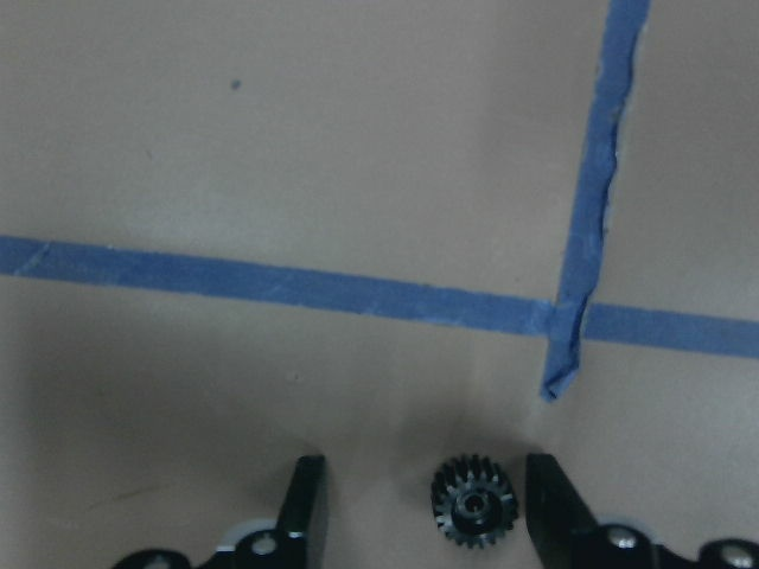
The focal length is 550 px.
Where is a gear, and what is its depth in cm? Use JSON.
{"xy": [472, 494], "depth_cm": 14.5}
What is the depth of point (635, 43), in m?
0.135
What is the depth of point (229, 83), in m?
0.136
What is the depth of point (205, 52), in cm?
13.5
